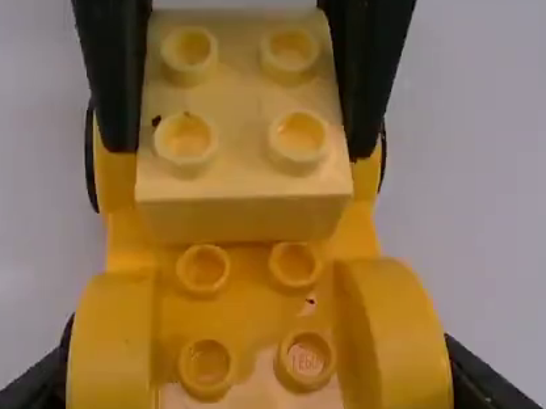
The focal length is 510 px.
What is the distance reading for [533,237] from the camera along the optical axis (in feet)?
0.421

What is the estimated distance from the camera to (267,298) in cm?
8.4

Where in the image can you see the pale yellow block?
[243, 101]

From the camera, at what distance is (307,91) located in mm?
82

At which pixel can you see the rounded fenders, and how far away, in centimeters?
(395, 371), 7.1 centimeters

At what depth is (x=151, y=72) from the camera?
0.081 m

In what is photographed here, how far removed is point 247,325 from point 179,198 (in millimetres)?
23

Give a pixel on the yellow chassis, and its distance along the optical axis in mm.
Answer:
[250, 311], 83 mm

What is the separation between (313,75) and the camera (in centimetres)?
8.3

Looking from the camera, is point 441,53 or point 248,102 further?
point 441,53

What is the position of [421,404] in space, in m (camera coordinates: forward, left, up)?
(0.073, -0.021, -0.028)

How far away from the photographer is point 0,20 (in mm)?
140

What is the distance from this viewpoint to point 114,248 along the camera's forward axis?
0.087m

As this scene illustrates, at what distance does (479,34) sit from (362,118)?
10.4cm

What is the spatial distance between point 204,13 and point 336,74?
25 millimetres

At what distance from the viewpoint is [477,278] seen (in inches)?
4.77

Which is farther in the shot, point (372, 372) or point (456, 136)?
point (456, 136)

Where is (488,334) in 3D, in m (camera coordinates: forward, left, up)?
(0.115, -0.047, -0.029)

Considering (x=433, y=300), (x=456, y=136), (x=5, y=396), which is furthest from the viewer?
(x=456, y=136)

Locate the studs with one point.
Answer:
(205, 269)
